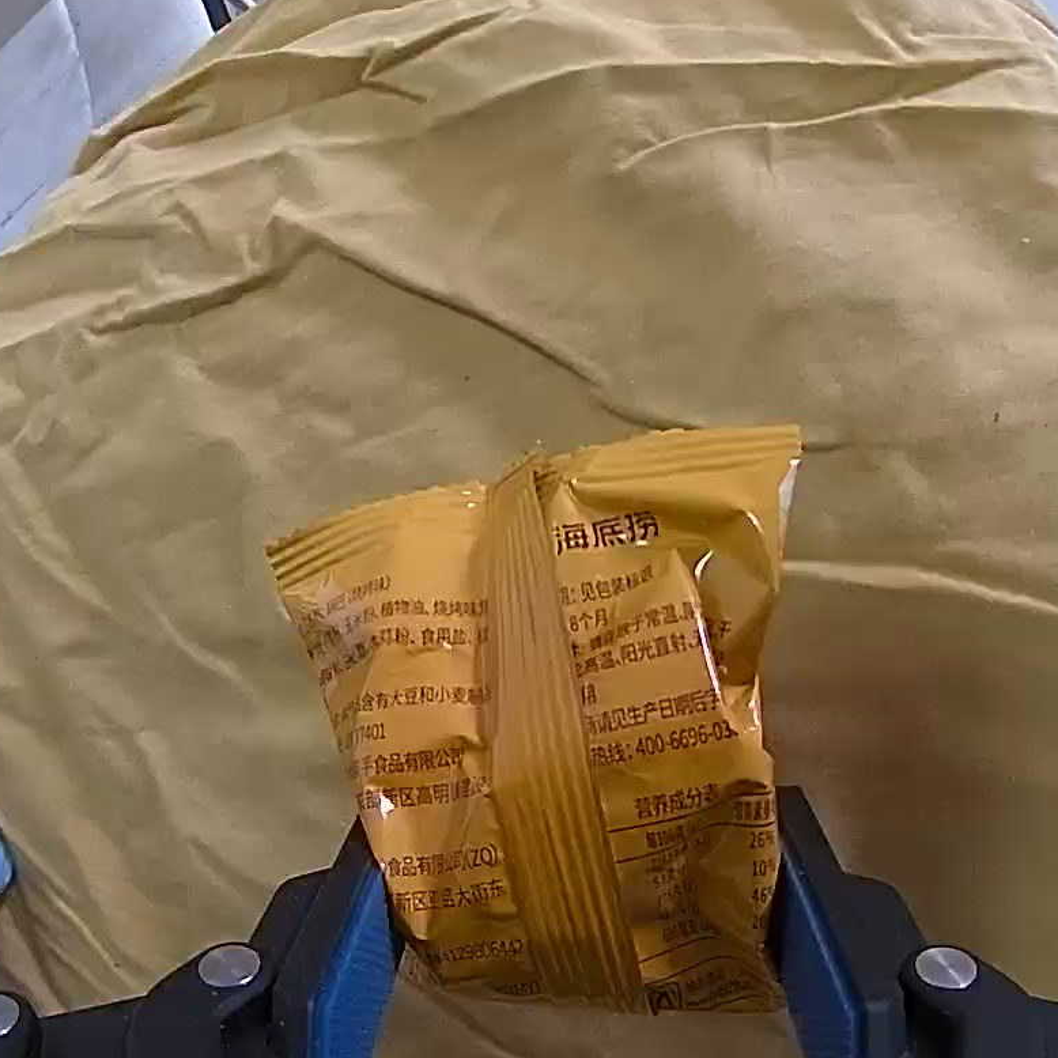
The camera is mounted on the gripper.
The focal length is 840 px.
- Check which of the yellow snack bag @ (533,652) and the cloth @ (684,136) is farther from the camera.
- It would be the cloth.
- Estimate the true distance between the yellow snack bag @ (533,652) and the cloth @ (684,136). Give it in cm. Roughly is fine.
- Close to 10 cm.
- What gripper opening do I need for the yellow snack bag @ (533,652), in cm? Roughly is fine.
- That'd be about 5 cm.
